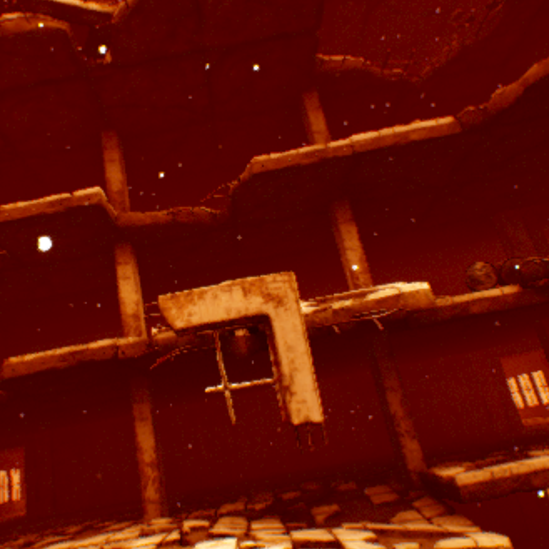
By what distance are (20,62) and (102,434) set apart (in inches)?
494

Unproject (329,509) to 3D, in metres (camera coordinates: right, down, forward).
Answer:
(0.92, 4.23, 10.06)

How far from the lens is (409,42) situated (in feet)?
55.5

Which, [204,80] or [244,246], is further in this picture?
[244,246]

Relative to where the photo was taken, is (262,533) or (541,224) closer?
(262,533)

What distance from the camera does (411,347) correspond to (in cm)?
1517

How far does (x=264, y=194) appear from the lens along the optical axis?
11156 millimetres

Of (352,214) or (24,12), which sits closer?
(24,12)

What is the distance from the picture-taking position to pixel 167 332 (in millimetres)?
8504

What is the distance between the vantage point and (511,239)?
49.4 feet

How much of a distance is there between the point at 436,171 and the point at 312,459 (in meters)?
10.4

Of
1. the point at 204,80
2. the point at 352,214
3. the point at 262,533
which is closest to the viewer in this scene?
the point at 262,533

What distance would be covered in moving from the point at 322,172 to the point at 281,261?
4928 millimetres

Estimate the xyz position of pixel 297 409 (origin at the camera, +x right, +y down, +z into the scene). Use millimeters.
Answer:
(227, 1536, 6274)

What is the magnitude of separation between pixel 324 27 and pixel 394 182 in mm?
6305

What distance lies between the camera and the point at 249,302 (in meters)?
6.28

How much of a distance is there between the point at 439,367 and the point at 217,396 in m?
7.55

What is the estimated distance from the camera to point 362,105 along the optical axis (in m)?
14.4

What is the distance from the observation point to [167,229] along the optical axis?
11594 millimetres

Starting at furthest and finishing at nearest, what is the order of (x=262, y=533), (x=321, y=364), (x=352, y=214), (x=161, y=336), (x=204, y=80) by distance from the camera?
(x=321, y=364), (x=352, y=214), (x=204, y=80), (x=161, y=336), (x=262, y=533)

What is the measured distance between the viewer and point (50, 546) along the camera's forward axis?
8.54 metres

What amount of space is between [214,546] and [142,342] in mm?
3865

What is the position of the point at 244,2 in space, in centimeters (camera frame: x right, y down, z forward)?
(-61, -517, 989)
